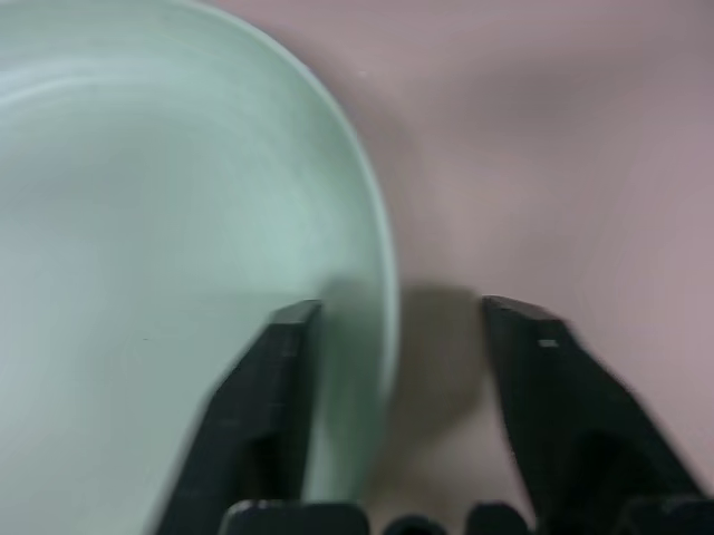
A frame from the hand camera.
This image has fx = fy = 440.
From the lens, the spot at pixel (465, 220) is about 0.111 metres away.
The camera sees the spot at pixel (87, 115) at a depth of 0.128 metres.
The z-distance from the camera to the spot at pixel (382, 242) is 0.107 metres.
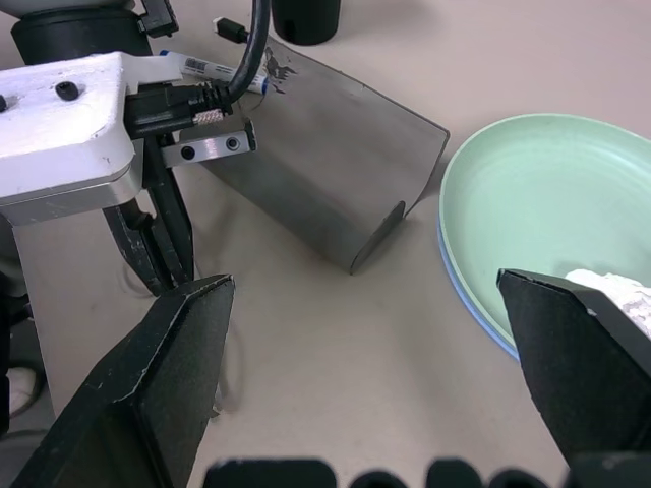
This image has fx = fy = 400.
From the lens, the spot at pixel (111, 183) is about 0.112 metres away.
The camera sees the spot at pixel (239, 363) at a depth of 0.202 metres.
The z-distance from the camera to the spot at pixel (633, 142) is 0.246 metres.
